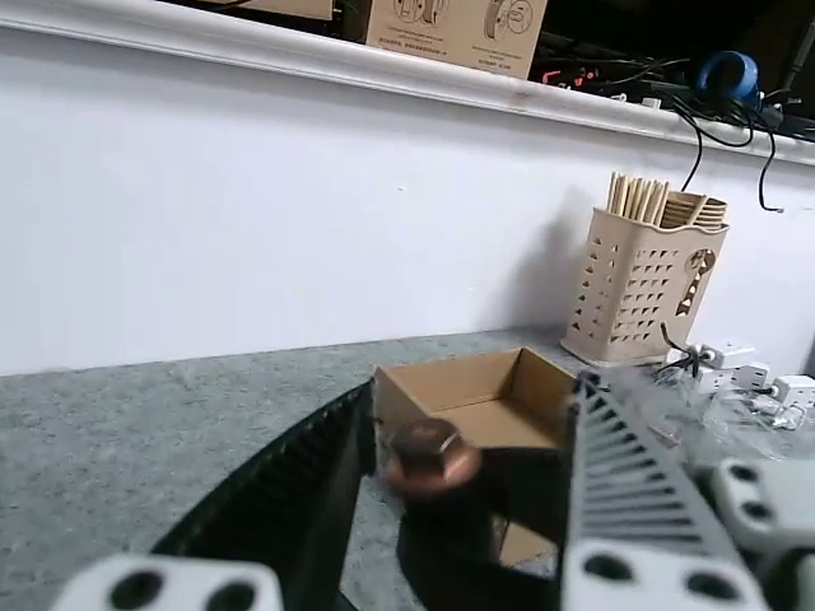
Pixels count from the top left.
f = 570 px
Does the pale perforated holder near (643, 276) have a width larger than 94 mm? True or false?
true
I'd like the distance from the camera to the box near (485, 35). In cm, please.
Depth: 53.5 cm.
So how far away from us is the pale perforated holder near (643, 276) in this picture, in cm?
I'd say 54.4 cm.
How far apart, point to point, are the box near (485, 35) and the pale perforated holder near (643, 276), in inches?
Around 10.6 in.
